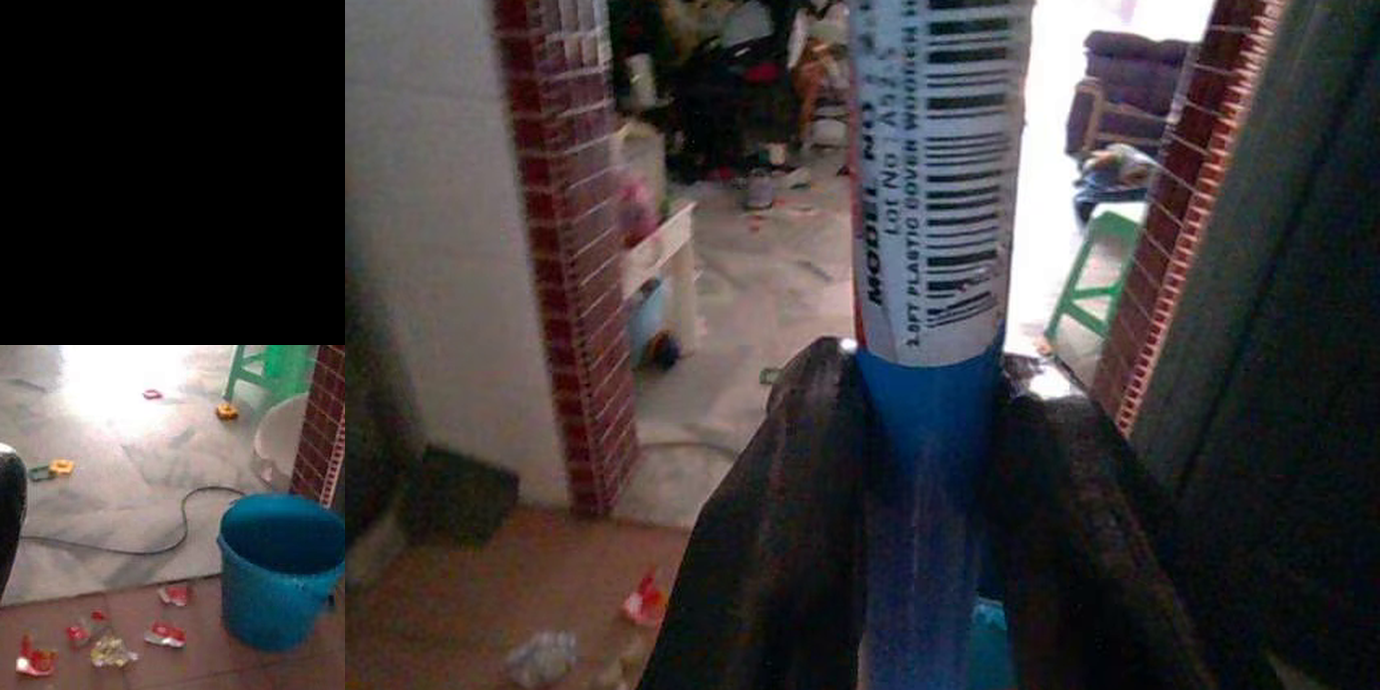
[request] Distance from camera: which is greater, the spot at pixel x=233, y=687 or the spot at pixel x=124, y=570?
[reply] The spot at pixel x=124, y=570.
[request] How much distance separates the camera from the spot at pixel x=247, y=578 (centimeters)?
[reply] ~98.8 centimeters.
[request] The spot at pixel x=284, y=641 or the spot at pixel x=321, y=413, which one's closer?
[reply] The spot at pixel x=284, y=641.
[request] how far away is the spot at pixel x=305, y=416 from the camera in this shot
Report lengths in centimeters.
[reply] ~131.2 centimeters.
